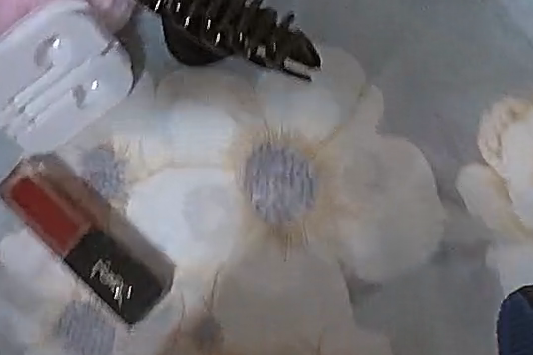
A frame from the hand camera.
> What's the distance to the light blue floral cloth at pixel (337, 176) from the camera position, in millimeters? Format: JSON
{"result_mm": 242}
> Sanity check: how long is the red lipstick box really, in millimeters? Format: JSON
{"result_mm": 82}
